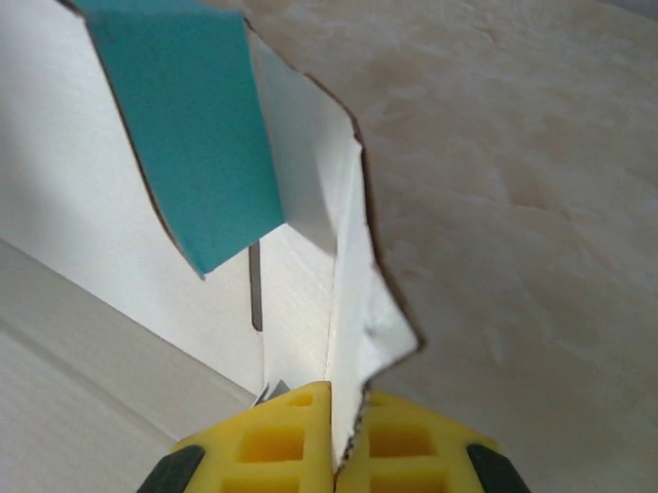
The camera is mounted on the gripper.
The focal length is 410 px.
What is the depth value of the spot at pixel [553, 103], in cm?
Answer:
Depth: 26.5 cm.
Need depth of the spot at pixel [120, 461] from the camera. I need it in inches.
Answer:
Close to 5.6 in.
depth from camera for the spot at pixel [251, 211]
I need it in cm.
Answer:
Somewhere near 7.3 cm.
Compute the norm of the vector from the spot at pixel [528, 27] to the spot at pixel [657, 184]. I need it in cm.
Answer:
Around 17.1 cm.
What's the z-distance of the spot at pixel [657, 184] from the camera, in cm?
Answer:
Close to 22.6 cm.
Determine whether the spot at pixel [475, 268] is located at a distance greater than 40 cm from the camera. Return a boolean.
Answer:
false
